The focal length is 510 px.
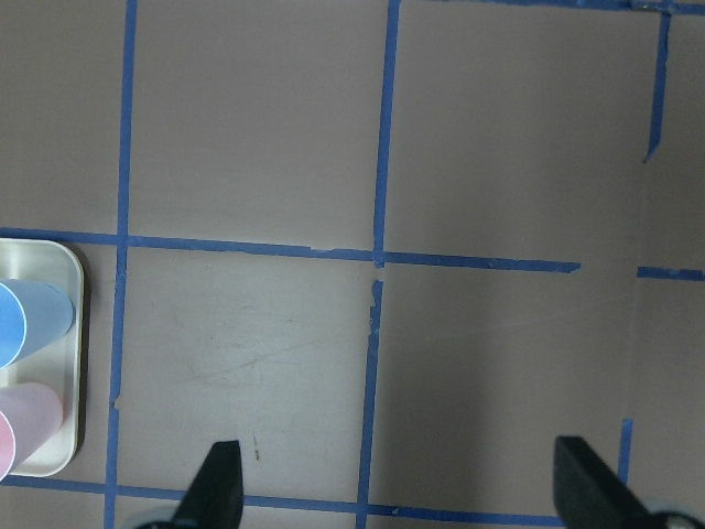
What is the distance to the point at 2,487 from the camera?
49.3 centimetres

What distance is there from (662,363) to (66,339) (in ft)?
1.828

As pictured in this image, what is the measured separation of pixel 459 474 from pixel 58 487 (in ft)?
1.262

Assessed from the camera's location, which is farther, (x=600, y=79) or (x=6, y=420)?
(x=600, y=79)

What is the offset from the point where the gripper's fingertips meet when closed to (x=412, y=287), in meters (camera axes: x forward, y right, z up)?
(0.315, 0.041, 0.038)

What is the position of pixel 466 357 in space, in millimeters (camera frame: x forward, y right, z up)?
(477, 103, -85)

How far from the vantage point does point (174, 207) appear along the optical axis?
1.567 feet

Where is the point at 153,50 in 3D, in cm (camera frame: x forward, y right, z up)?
(47.2, -18.7, 20.0)

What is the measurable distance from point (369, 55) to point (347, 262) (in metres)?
0.191

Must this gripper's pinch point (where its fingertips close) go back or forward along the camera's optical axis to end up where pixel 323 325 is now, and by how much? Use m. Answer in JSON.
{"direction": "forward", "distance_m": 0.319}

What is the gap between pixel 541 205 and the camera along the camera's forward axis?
469 millimetres

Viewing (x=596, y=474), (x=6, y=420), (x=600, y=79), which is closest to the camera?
(x=596, y=474)

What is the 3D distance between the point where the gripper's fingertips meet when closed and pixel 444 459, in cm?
35.1

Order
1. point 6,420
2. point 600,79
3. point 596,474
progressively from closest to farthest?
point 596,474, point 6,420, point 600,79

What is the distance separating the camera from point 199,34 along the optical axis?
18.50 inches

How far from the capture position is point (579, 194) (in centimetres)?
46.8

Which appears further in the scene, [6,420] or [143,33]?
[143,33]

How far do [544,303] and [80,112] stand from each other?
46.6 cm

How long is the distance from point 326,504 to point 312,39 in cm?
43.5

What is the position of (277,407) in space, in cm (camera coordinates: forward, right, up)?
(48.3, -7.4, -13.3)

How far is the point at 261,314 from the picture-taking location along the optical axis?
0.480 meters

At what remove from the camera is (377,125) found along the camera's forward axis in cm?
47.0

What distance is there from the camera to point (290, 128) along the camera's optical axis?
18.57 inches

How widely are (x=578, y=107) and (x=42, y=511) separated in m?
0.636

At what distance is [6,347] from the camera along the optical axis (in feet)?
1.358

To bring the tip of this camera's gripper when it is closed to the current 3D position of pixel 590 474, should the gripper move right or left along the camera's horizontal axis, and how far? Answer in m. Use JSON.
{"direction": "right", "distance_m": 0.044}
